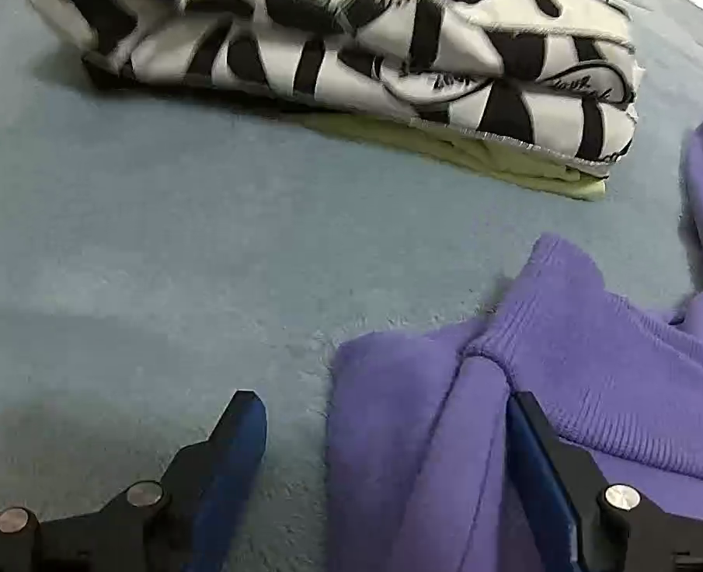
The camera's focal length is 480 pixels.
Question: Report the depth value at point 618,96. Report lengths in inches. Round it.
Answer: In this image, the depth of point 618,96 is roughly 7 in.

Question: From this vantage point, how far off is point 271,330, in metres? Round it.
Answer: From the viewpoint of this photo, point 271,330 is 0.13 m away.

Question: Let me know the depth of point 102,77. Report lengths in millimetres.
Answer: Looking through the camera, point 102,77 is about 190 mm away.

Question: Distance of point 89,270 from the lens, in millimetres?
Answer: The distance between the lens and point 89,270 is 127 mm.

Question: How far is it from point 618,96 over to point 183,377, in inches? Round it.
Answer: Measured point to point, point 618,96 and point 183,377 are 8 in apart.

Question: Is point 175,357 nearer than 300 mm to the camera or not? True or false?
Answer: True

